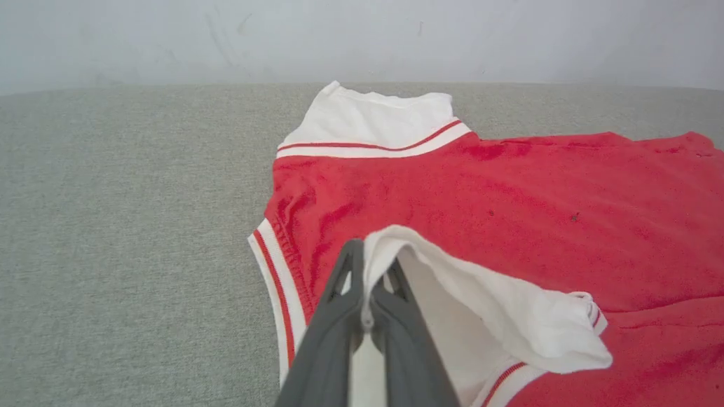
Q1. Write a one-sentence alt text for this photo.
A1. A robot gripper pinches the white part of a red and white garment lying on a grey surface.

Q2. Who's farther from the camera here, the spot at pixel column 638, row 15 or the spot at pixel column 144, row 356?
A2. spot at pixel column 638, row 15

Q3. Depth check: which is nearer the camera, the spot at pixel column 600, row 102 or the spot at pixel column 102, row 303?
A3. spot at pixel column 102, row 303

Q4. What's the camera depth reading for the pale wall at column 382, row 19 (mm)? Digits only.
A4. 452

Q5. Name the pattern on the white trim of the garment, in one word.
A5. Striped

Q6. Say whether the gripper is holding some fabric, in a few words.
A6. Yes, white fabric.

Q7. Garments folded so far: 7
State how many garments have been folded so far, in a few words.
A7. 7 garments

